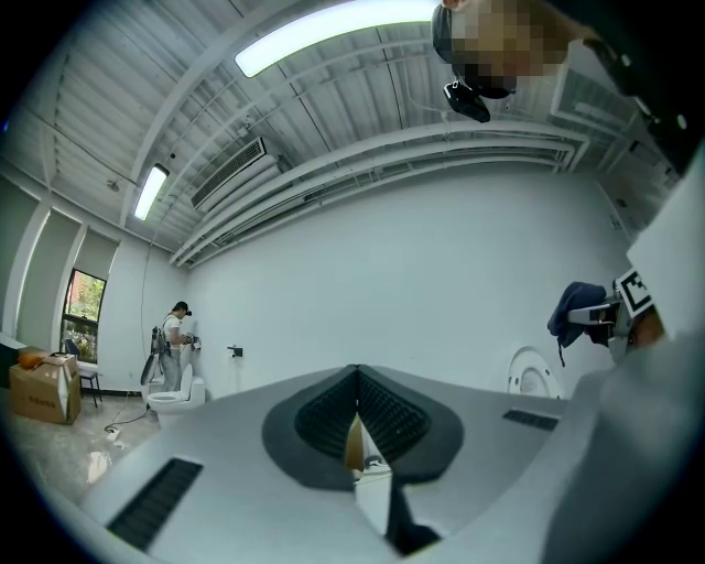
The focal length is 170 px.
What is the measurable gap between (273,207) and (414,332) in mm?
1828

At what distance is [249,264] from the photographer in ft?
5.927

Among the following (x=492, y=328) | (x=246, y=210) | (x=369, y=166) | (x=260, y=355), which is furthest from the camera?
(x=246, y=210)

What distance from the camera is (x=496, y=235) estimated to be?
1.003m

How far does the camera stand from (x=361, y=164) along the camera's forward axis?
3.855 feet

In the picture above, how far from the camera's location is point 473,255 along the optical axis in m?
1.031

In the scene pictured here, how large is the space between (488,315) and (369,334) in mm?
806

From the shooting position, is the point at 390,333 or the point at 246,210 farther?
the point at 246,210

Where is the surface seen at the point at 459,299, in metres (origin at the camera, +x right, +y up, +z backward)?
(0.697, -0.101, -0.987)

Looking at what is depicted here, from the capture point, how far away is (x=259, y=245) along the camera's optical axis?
6.054ft

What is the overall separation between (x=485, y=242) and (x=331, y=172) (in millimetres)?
1342

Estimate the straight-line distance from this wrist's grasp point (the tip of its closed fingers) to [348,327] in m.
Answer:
1.112

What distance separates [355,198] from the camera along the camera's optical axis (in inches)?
60.35

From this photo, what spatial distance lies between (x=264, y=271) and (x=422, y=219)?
162.4 cm

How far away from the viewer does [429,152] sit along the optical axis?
41.27 inches

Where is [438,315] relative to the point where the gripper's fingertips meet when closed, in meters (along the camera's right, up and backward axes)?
(0.545, -0.155, -0.895)

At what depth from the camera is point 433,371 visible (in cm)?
91.6

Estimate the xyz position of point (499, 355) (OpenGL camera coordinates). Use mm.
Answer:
(912, -449, -797)

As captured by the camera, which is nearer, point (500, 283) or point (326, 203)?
point (500, 283)

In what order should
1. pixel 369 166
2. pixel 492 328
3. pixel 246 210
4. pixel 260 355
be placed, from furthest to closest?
pixel 246 210 → pixel 260 355 → pixel 369 166 → pixel 492 328

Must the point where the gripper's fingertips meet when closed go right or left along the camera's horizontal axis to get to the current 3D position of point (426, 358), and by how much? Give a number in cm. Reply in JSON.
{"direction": "right", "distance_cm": 45.3}

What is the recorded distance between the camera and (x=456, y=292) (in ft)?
3.302

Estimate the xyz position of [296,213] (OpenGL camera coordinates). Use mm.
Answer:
(-598, 741, -1613)

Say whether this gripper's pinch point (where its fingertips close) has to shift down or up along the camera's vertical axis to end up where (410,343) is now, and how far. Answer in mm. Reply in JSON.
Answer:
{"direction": "down", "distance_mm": 334}

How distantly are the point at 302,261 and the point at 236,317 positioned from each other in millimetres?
1047

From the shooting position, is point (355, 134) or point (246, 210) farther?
point (246, 210)

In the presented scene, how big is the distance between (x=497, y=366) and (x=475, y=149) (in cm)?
170.7
